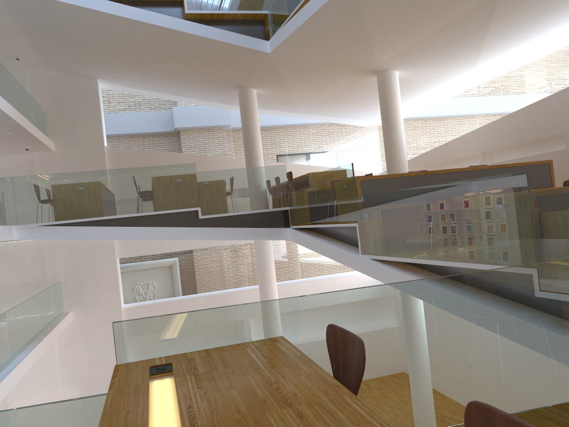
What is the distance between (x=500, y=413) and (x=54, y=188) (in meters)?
8.07

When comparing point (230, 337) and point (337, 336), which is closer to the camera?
point (337, 336)

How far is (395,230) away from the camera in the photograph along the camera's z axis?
5691 millimetres

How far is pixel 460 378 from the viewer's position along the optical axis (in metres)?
2.54

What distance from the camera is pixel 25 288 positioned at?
11807mm

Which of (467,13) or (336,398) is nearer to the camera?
(336,398)

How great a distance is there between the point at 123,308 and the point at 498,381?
36.8 feet

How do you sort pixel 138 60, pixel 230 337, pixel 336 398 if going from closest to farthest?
pixel 336 398
pixel 230 337
pixel 138 60

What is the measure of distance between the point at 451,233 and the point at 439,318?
2406 millimetres

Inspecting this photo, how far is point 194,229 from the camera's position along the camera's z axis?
335 inches

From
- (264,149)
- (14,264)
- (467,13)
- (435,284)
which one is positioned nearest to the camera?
(435,284)

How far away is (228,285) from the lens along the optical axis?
13312mm

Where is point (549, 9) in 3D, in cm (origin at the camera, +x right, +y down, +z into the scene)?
(376, -289, 700)

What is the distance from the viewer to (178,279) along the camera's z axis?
42.6ft

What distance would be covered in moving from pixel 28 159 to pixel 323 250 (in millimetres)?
8272

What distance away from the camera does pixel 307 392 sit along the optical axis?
1.57 meters

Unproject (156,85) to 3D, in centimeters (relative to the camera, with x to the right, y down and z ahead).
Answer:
(-320, -318, 1229)

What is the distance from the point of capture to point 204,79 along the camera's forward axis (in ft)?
36.7

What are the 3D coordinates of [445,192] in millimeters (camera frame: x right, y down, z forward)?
(1564, -203, 4790)

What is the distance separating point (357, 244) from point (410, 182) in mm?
1155

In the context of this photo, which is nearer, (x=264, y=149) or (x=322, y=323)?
(x=322, y=323)

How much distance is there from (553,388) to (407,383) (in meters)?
0.84

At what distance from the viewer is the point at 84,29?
912cm
